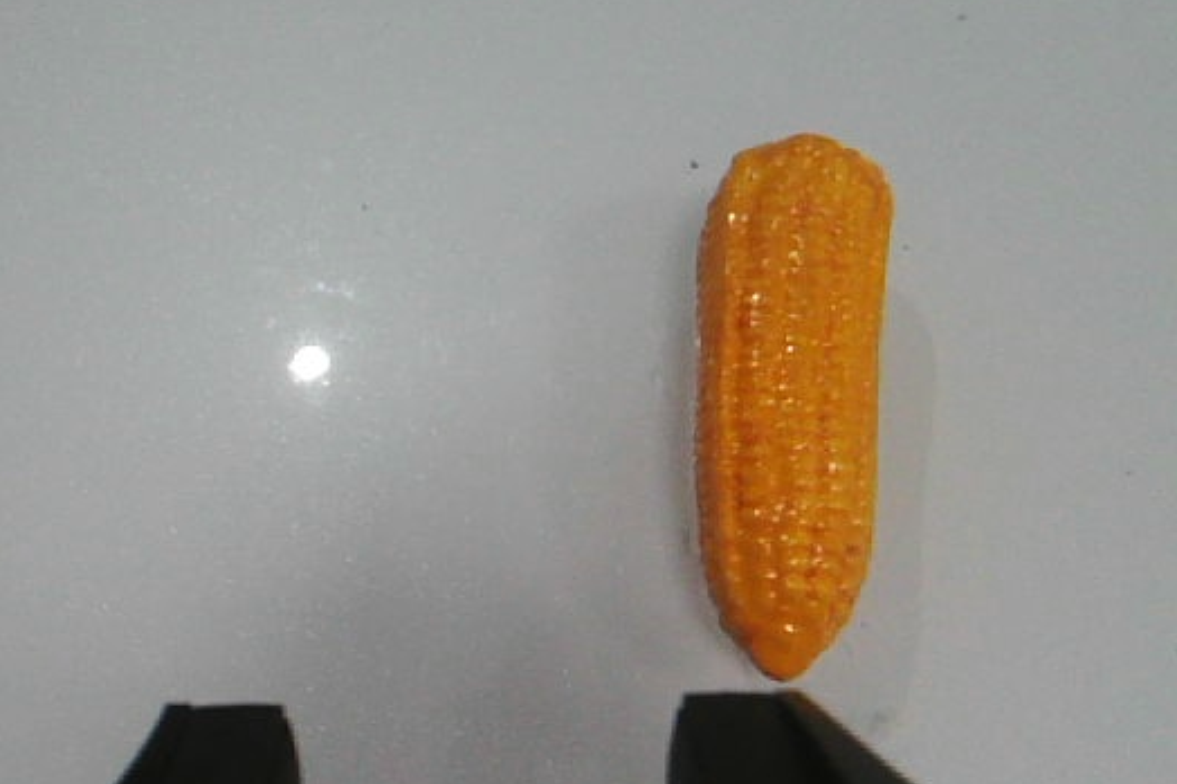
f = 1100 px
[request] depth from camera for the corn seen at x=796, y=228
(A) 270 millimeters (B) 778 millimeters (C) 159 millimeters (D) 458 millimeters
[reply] (A) 270 millimeters
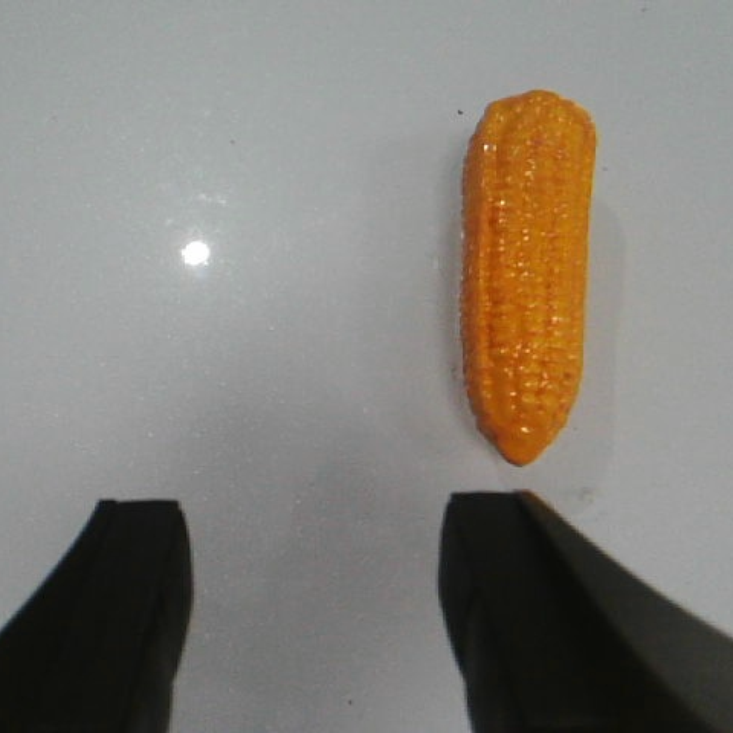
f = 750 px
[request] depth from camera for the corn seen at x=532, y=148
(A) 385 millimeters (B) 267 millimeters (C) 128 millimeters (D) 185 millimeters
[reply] (B) 267 millimeters
